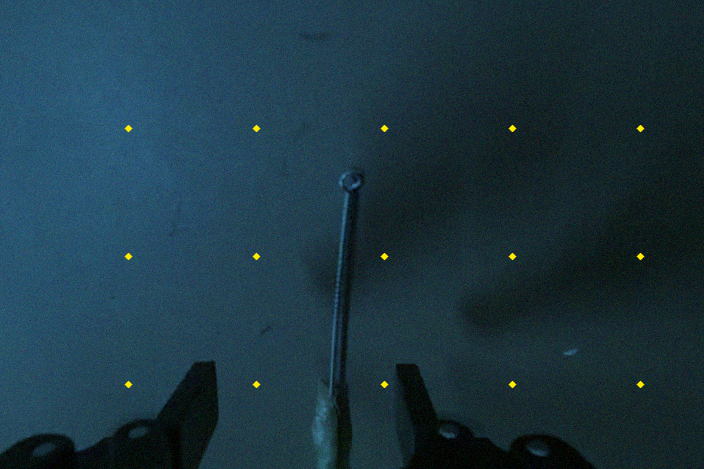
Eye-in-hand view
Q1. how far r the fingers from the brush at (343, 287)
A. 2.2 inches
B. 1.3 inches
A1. B

